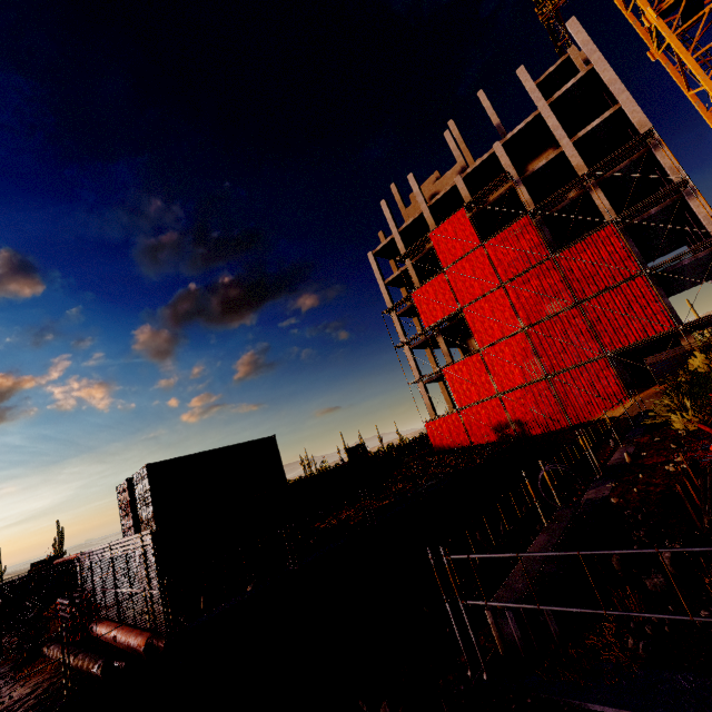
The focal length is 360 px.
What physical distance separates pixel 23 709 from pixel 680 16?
30.2m

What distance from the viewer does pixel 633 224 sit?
24781mm

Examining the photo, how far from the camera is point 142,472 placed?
14.8 meters

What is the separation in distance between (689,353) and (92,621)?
31.8 meters

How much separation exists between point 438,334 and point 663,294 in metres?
15.9

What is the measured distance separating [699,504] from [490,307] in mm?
25091

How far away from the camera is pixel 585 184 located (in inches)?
1038

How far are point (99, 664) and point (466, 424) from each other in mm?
28013

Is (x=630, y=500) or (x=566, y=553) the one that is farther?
(x=630, y=500)

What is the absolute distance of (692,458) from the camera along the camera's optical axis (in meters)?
8.50

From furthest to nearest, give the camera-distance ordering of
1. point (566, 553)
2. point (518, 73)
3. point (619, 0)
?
point (518, 73) > point (619, 0) > point (566, 553)

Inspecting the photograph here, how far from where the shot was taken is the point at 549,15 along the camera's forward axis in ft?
151

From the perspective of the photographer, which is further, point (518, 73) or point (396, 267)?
point (396, 267)

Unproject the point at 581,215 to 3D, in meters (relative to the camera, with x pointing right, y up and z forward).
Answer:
(19.09, 11.93, 30.17)

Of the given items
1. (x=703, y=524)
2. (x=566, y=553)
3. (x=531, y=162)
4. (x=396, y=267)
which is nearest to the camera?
(x=566, y=553)

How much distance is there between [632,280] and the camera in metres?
23.1

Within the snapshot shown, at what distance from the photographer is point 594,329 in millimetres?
26250

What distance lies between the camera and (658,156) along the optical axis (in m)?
23.6

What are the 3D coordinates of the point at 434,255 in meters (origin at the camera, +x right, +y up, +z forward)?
(8.21, 10.54, 37.28)

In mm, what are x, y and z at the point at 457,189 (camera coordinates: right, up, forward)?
(9936, 16235, 34750)

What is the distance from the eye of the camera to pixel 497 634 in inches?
172

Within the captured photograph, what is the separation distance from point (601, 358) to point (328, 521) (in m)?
20.9
